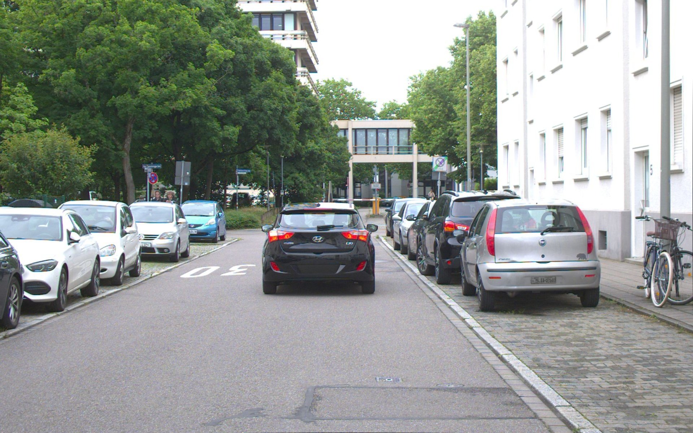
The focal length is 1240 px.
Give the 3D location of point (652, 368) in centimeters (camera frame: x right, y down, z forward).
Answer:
(274, 138, 1101)

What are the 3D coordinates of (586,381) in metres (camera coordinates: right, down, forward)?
(2.05, 1.42, 10.44)

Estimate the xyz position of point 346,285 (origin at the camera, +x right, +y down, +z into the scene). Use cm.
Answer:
(3, 114, 1920)

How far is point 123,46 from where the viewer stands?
60058 millimetres

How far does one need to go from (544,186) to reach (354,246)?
2204cm

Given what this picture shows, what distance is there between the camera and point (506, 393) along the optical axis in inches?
390

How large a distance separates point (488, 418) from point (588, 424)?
70cm

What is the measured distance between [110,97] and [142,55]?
3.93 meters

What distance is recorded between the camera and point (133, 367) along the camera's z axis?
37.6 ft

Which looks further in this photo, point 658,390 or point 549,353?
point 549,353

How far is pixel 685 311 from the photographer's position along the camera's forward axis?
1549 cm

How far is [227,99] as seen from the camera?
67.2m

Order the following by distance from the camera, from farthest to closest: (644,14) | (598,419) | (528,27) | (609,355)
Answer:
(528,27) > (644,14) > (609,355) > (598,419)

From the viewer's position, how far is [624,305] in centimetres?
1681

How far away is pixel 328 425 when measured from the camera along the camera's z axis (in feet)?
27.7

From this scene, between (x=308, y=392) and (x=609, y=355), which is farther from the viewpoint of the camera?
(x=609, y=355)

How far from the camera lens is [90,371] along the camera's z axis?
37.4ft

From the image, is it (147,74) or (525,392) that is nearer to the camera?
(525,392)

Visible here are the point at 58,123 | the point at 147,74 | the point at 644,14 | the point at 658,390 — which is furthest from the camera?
the point at 147,74

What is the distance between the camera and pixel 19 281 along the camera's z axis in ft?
49.2

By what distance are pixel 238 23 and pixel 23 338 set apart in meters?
55.9

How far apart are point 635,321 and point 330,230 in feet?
17.5

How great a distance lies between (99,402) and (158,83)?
55.4 m
